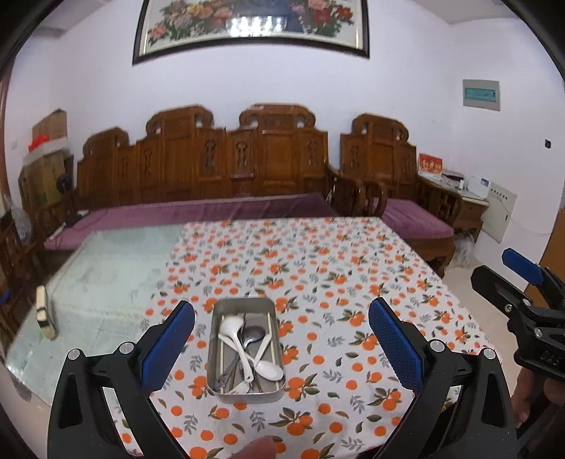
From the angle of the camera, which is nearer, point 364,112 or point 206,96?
point 206,96

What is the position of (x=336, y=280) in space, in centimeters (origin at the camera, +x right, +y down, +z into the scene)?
(14.5, 10.7, 56.4)

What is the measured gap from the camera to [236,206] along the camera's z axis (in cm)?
129.4

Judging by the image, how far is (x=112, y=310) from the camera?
415mm

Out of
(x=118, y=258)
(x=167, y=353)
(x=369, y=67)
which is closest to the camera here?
(x=167, y=353)

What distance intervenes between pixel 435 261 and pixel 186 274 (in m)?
1.472

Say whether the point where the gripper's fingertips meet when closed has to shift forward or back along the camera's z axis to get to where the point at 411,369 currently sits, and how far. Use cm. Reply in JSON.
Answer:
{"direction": "back", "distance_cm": 6.7}

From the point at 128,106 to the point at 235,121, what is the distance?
0.900 metres

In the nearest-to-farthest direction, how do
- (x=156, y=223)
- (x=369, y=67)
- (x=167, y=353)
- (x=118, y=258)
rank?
(x=167, y=353) → (x=118, y=258) → (x=156, y=223) → (x=369, y=67)

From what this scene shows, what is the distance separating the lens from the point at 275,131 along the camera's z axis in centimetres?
135.0

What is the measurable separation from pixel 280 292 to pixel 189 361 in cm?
27.0

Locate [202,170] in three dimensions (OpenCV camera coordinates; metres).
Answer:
(-0.546, -0.475, 1.360)

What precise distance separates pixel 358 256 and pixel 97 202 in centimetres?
189.7

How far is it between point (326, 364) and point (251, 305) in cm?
19.6

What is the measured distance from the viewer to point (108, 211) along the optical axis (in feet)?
4.117

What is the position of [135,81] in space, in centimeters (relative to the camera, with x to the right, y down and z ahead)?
(-111.3, -120.6, 102.1)

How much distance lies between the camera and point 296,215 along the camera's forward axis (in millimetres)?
1224

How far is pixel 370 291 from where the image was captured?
0.524 m

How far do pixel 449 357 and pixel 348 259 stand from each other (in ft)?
2.000

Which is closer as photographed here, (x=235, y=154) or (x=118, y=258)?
(x=118, y=258)

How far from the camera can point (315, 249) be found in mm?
696

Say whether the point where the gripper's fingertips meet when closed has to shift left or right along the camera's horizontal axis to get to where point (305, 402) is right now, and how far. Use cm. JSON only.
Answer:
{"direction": "right", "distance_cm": 3.8}

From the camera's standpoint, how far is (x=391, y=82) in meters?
1.229

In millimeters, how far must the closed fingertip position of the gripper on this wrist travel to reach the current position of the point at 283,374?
255

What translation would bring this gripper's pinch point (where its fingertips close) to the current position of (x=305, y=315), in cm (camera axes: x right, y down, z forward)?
(5.1, 13.1, 32.7)

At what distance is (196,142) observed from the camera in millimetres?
1305

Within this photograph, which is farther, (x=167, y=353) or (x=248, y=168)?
(x=248, y=168)
